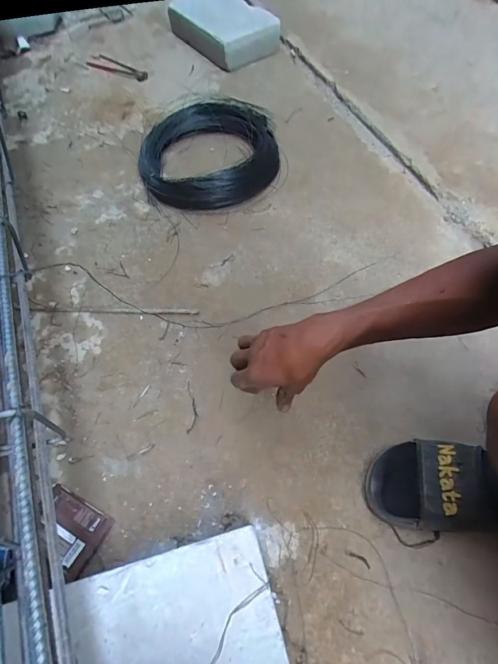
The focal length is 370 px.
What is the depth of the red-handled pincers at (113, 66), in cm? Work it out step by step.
Endpoints: (87, 60), (147, 78)
True size ≈ 18.1 cm
Apparent size = sqrt((147 - 87)^2 + (78 - 60)^2) = 63 px
Distance from the camera = focal length * true size / apparent size = 370 * 18.1 / 63 = 106.3 cm
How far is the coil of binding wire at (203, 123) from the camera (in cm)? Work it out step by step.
Endpoints: (139, 155), (279, 155)
True size ≈ 31.6 cm
Apparent size = 279 - 139 = 140 px
Distance from the camera = focal length * true size / apparent size = 370 * 31.6 / 140 = 83.5 cm
